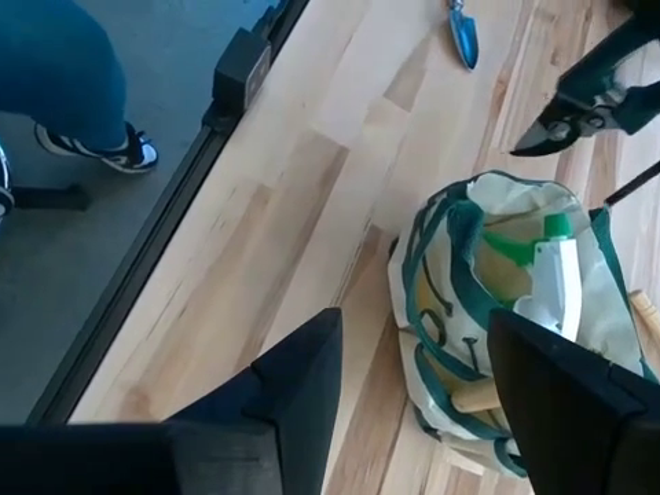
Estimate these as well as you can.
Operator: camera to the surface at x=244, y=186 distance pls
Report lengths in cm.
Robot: roughly 38 centimeters
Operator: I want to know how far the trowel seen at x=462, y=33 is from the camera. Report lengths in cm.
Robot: roughly 46 centimeters
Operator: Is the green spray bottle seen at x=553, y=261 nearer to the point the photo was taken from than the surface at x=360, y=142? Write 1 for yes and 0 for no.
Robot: 1
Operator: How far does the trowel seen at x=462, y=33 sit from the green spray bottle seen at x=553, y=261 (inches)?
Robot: roughly 13 inches
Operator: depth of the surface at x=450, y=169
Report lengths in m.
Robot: roughly 0.44 meters
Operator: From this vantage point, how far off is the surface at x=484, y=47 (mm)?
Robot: roughly 488 millimeters
